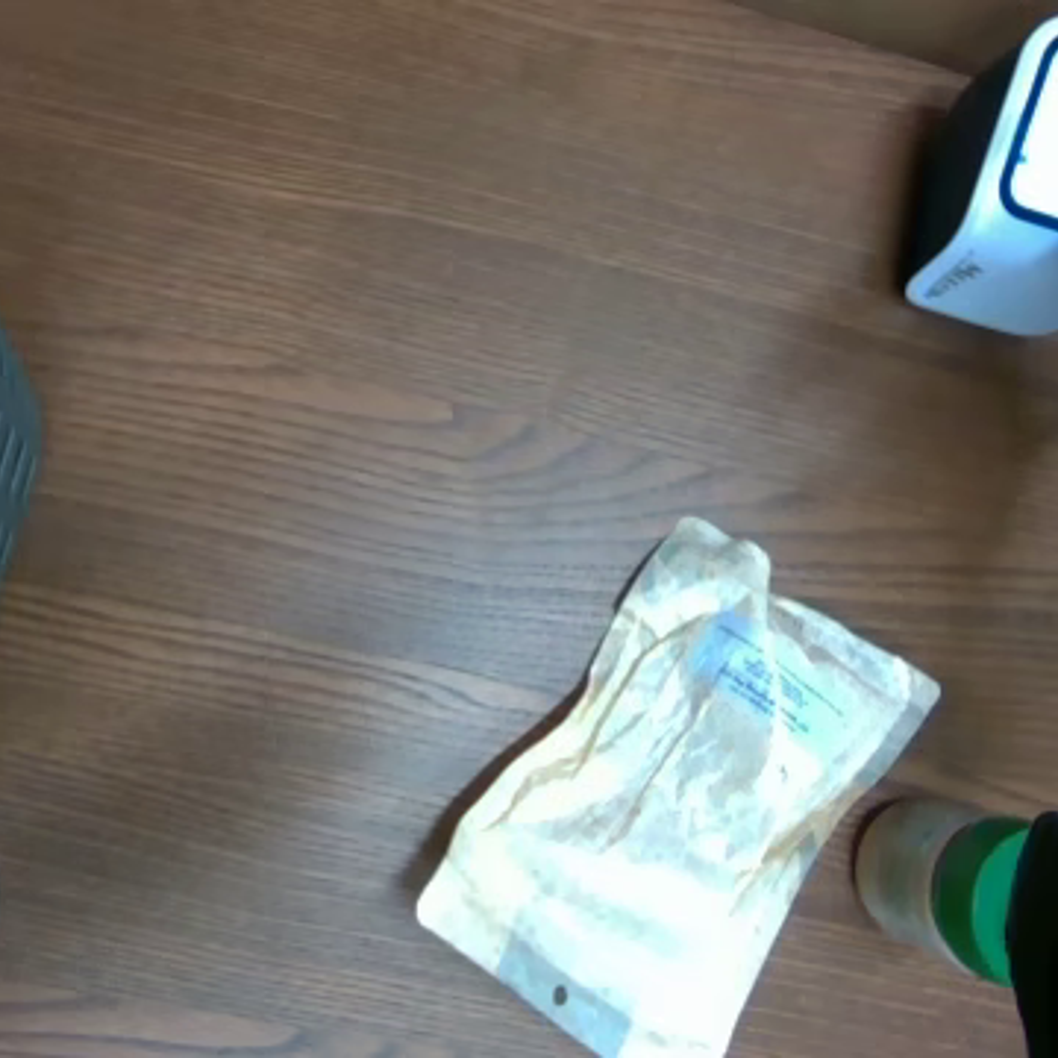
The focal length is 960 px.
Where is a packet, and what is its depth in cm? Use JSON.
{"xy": [633, 853], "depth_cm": 41.4}
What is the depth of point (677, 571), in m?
0.452
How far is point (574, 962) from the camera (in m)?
0.408
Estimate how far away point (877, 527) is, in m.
0.480
